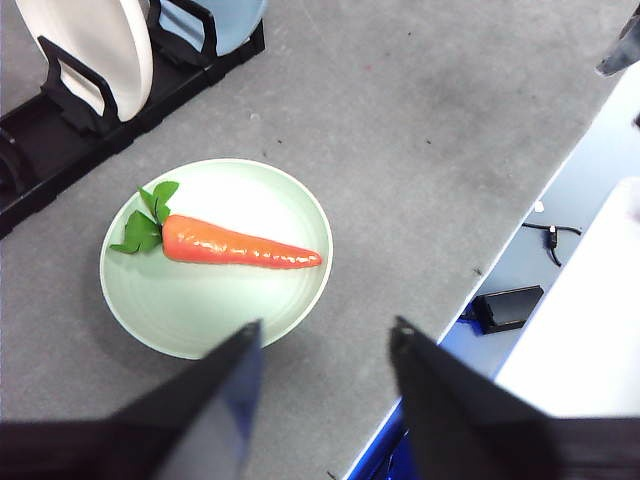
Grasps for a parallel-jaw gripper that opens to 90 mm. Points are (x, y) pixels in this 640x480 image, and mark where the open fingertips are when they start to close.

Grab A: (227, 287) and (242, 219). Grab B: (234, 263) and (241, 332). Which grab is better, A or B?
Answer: A

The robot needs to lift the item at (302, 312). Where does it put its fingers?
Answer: [[86, 287], [150, 277]]

